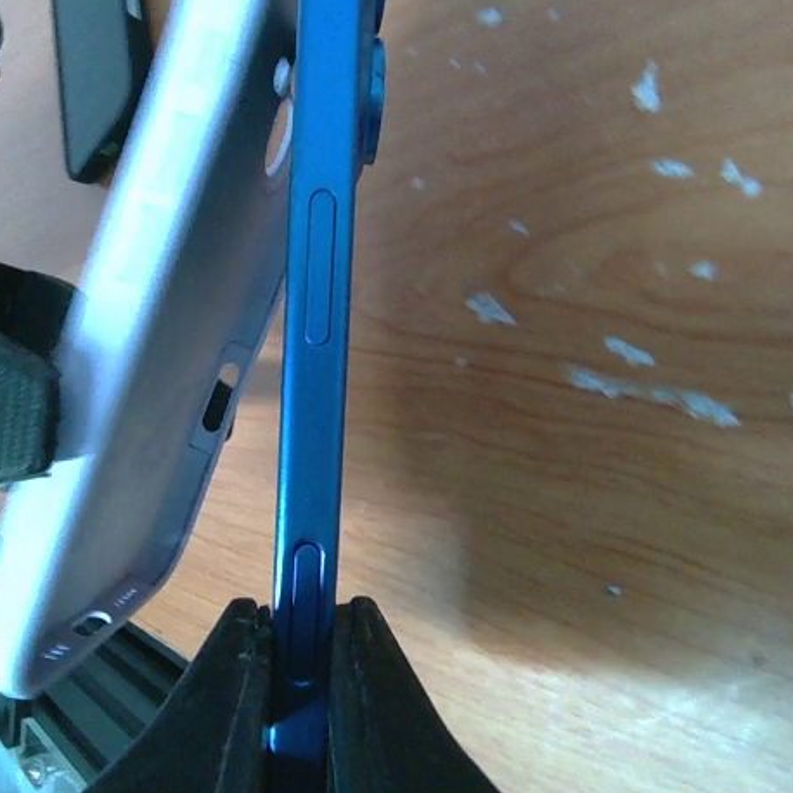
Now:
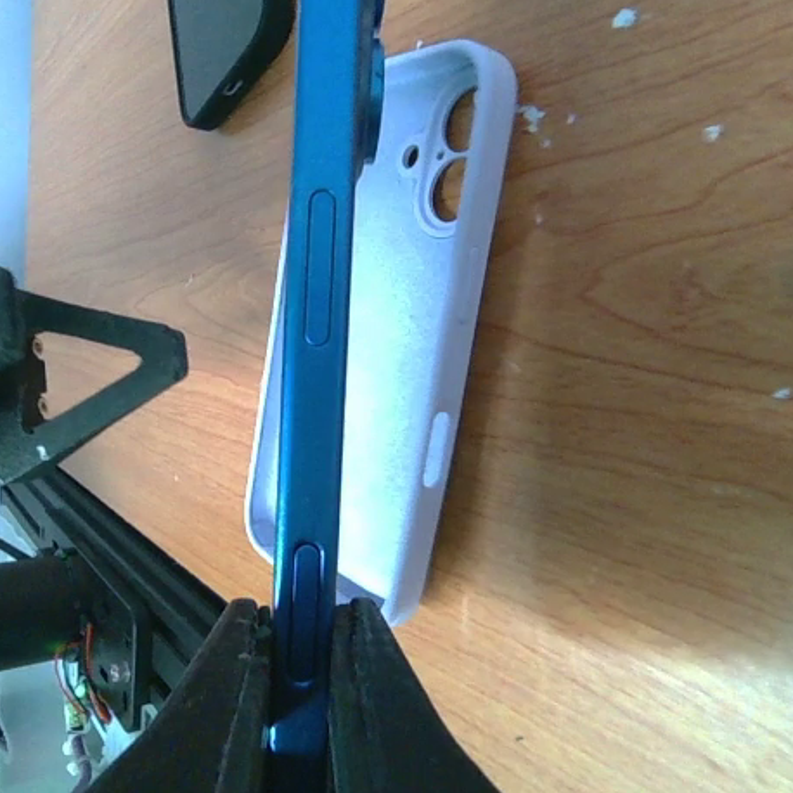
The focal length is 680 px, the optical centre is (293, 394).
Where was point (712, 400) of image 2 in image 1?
[423, 365]
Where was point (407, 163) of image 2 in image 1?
hidden
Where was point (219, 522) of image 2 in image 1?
hidden
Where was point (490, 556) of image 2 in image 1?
hidden
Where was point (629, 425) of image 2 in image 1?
[377, 390]
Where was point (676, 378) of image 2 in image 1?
[402, 352]
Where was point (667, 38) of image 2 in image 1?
[390, 114]
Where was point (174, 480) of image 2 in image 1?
hidden
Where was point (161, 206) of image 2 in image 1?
[50, 251]
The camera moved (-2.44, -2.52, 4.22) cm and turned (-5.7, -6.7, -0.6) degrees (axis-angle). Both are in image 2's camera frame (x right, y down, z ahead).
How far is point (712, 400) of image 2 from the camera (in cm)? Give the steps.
Same point in image 1: (423, 365)
Lens distortion: small
Without the rotation = (423, 365) rotated by (5.7, 6.7, 0.6) degrees = (510, 297)
Parallax in x = 510 - 712 = -202 px
Pixels from centre = 510 - 293 = 217 px
Depth = (focal length * move right - pixels from centre * move ahead) / parallax = (680 * (-2.44) - 217 * 4.22) / (-202) = (-1659.2 - 915.74) / (-202) = -2574.94 / (-202) = 12.7 cm
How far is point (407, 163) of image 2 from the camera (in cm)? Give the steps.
Same point in image 1: hidden, so can't triangulate
Estimated depth ~ 18.8 cm
